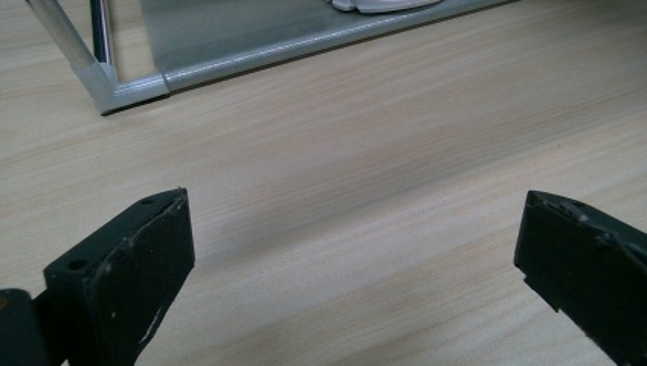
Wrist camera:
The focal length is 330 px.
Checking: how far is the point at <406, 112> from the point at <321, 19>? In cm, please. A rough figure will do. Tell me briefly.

Between the point at <406, 112> and the point at <321, 19>, the distance is 9 cm.

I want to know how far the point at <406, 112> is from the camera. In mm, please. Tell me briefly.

From where the picture was taken, the point at <406, 112> is about 176 mm away.

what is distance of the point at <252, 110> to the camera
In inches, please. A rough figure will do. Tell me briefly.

From where the picture was taken, the point at <252, 110> is about 7 in away.

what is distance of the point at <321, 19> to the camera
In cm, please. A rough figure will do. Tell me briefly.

The point at <321, 19> appears at a camera distance of 21 cm.

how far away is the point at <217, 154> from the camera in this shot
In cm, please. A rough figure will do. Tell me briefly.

The point at <217, 154> is at a depth of 16 cm.

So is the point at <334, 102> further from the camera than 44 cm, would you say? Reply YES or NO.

NO

